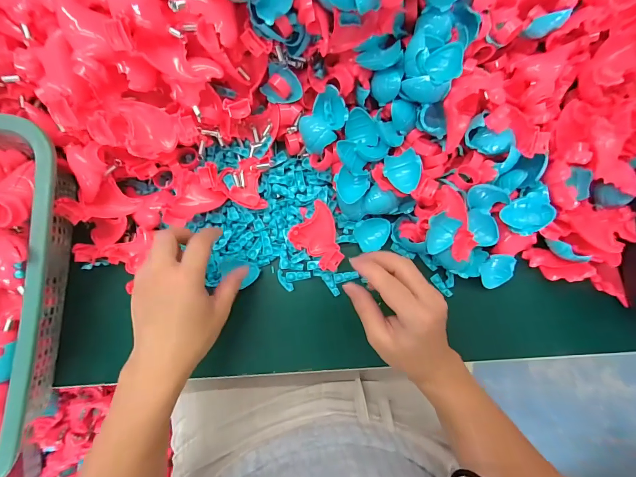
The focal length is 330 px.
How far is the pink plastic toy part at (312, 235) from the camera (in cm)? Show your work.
Opposite edges: (292, 227), (337, 268)
True size: about 7.1 cm
Apparent size = sqrt((337 - 292)^2 + (268 - 227)^2) = 61 px
Distance from the camera = focal length * true size / apparent size = 330 * 7.1 / 61 = 38.4 cm
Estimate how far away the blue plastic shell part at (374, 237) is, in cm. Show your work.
Opposite edges: (353, 232), (390, 232)
True size: about 4.5 cm
Apparent size = 390 - 353 = 37 px
Distance from the camera = focal length * true size / apparent size = 330 * 4.5 / 37 = 40.1 cm
